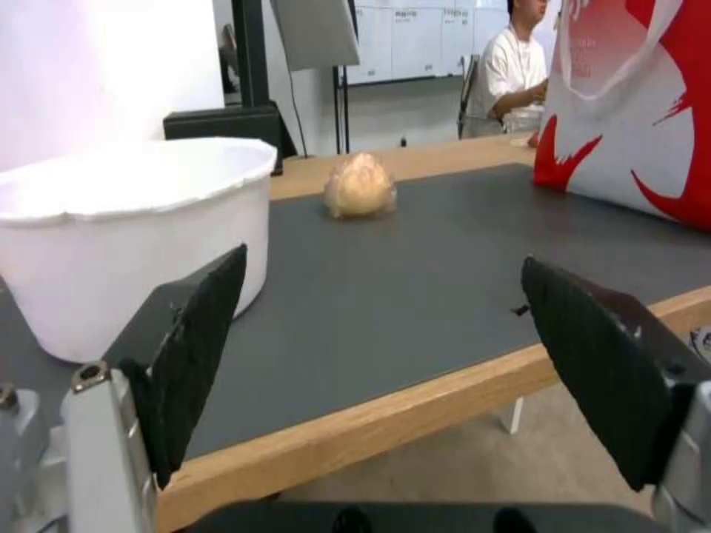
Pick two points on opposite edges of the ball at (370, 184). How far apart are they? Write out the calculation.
Actual size ≈ 9.8 cm
Endpoints: (324, 189), (395, 182)
Apparent size = √((395 − 324)² + (189 − 182)²) = 71 px
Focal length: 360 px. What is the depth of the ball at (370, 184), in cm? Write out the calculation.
Depth = focal length × actual size / apparent size = 360 × 9.8 / 71 = 49.7 cm
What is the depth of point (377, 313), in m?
0.321
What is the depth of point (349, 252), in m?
0.420
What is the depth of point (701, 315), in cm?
33.2
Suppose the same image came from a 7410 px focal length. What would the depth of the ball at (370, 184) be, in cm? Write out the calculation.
Depth = focal length × actual size / apparent size = 7410 × 9.8 / 71 = 1022.8 cm
